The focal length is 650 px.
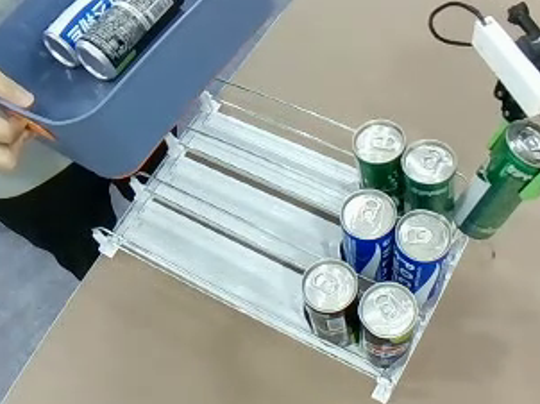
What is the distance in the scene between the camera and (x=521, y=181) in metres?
0.531

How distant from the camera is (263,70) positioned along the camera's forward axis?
85.9 centimetres

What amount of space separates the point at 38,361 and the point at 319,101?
473 millimetres

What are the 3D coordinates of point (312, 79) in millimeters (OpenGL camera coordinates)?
(54, 162, -839)

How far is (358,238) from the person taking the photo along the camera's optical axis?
56.9 centimetres

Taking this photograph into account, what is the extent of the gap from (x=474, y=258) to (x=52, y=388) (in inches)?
19.65

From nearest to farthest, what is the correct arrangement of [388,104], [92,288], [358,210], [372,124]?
[358,210]
[372,124]
[92,288]
[388,104]

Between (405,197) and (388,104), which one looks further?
(388,104)

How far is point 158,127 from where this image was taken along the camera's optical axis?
1.917 ft

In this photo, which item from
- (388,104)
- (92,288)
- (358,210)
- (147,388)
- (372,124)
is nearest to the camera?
(358,210)

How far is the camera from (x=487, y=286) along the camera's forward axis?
2.199 ft

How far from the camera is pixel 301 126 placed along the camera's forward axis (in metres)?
0.805

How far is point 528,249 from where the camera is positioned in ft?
2.243

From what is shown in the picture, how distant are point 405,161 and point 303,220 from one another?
0.177 m

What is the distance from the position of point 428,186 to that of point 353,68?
0.309 m

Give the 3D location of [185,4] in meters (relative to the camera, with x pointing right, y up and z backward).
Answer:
(-0.090, 0.208, -0.653)

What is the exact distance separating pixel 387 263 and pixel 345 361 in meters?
0.117

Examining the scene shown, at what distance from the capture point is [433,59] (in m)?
0.828

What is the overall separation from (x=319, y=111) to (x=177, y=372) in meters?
0.367

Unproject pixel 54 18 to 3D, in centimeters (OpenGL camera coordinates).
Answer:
(-22.5, 19.3, -63.0)

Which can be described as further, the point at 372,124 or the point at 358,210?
the point at 372,124

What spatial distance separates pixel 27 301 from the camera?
1747 millimetres

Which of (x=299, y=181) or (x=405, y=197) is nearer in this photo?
(x=405, y=197)
